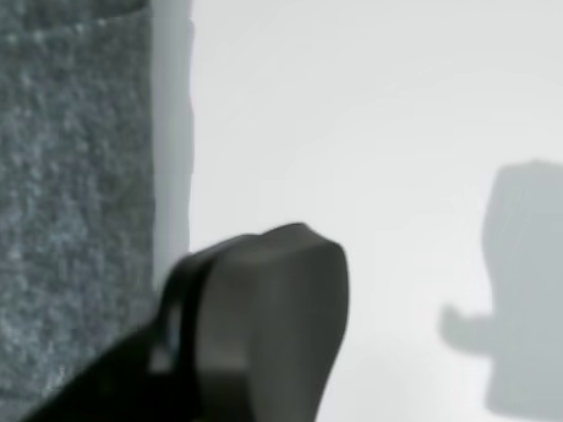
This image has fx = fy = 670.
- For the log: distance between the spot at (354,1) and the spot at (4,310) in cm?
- 16.6 centimeters
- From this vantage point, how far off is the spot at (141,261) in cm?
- 27.3 centimeters
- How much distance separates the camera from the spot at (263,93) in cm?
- 25.3 centimeters
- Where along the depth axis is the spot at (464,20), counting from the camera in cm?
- 22.0 centimeters
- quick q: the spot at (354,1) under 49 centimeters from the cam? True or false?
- true
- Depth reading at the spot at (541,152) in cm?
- 20.2 centimeters
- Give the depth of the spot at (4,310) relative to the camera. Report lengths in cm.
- 27.1 centimeters
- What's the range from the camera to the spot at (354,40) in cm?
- 23.8 centimeters
